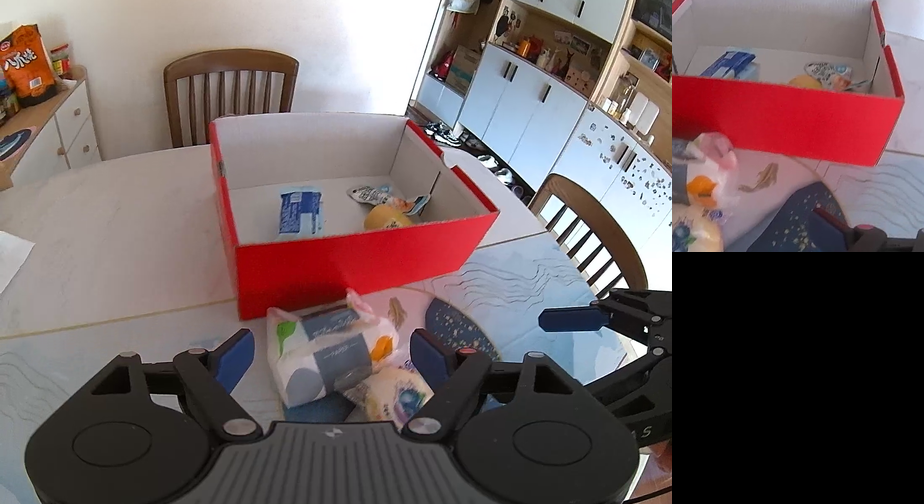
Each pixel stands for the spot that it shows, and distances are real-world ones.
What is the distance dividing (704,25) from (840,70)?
22.7 cm

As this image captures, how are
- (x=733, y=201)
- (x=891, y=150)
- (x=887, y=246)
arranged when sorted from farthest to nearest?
(x=891, y=150), (x=733, y=201), (x=887, y=246)

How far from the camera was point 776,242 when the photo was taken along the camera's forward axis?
0.269 m

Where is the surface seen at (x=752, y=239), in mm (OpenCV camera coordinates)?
(-41, 110, 269)

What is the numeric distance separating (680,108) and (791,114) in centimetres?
11.6

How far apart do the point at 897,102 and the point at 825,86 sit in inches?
6.13

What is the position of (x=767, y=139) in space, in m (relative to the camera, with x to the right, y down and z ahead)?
(-0.033, 0.015, 0.317)

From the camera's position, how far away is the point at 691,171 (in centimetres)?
26.0

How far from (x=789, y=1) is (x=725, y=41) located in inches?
5.16

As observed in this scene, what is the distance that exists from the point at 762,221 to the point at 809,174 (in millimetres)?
76

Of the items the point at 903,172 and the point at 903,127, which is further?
the point at 903,127

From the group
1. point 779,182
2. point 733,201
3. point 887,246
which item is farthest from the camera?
point 779,182

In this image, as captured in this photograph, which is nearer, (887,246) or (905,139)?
(887,246)

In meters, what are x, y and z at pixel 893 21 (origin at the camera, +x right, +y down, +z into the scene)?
(0.433, -0.452, 1.194)

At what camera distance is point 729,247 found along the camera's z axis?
26.0cm

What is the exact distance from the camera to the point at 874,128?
0.284 m

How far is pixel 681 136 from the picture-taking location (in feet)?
1.084

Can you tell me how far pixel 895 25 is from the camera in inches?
47.65

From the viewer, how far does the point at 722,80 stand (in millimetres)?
253

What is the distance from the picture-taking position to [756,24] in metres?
0.439

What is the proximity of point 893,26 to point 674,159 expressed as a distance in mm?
1193

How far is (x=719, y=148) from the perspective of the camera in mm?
293
